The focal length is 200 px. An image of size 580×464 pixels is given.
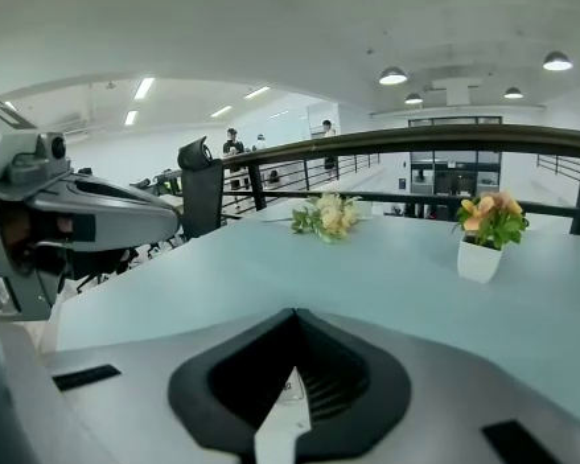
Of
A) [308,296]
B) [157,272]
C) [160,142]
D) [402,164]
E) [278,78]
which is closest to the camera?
[308,296]

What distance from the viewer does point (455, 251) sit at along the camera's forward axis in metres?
0.33

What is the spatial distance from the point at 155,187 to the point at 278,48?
2.96 m

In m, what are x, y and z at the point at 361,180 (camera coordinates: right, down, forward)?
(1.866, -1.338, 4.915)

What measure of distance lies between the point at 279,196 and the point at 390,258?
0.74 metres

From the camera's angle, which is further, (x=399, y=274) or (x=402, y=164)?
(x=402, y=164)

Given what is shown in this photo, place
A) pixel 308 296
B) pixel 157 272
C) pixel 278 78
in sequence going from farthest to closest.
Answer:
1. pixel 278 78
2. pixel 157 272
3. pixel 308 296

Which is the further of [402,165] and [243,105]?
[402,165]

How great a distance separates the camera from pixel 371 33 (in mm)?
2536

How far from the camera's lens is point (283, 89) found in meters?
3.09

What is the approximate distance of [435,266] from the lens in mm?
311

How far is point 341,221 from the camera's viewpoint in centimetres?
47.3

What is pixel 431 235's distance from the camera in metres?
0.41

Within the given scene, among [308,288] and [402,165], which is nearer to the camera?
[308,288]

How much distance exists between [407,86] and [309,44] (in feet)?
10.87

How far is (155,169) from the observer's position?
5064mm

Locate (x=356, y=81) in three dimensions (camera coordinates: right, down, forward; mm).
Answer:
(1644, -3785, 4074)

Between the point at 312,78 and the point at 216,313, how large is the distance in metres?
4.32

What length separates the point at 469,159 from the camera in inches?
178.92

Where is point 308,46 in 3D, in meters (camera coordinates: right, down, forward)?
(0.294, -3.293, 2.715)

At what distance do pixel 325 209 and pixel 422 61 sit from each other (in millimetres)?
5669

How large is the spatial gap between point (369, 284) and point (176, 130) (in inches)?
271.20

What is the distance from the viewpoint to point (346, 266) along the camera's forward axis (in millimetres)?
368
